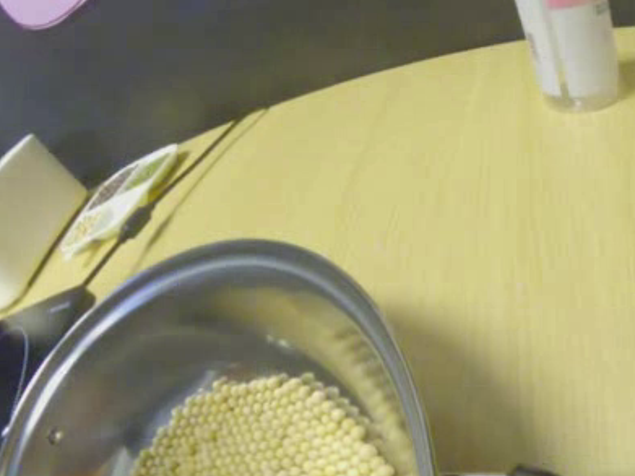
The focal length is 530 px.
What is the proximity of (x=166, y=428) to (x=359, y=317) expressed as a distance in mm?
181

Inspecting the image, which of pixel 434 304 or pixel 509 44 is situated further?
pixel 509 44

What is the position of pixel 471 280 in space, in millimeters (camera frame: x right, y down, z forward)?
(80, 25, 262)

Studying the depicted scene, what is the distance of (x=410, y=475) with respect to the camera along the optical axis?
0.189 meters

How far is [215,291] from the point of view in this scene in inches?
10.00

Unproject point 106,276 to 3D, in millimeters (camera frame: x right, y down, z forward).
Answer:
(-228, 29, 521)

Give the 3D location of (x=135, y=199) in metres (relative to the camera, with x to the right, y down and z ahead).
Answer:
(-0.214, -0.060, 0.576)

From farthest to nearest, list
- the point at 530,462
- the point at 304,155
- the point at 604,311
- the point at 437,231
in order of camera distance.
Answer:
the point at 304,155, the point at 437,231, the point at 604,311, the point at 530,462

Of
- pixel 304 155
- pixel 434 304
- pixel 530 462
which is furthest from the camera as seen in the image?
pixel 304 155

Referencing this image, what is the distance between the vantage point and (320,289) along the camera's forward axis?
7.93 inches

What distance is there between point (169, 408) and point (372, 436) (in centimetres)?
14.0

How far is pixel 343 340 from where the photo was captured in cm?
20.2

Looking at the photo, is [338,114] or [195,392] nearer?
[195,392]

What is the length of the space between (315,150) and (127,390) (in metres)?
0.280

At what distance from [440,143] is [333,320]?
22.9 cm

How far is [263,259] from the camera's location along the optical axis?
230 mm

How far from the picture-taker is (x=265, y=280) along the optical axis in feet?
0.758

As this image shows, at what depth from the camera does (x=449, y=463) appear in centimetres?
19.1

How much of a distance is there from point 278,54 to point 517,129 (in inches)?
13.00

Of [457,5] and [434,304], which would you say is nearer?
[434,304]

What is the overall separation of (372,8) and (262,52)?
0.451ft

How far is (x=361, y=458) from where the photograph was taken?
8.44 inches

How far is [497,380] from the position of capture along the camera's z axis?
20.8 centimetres
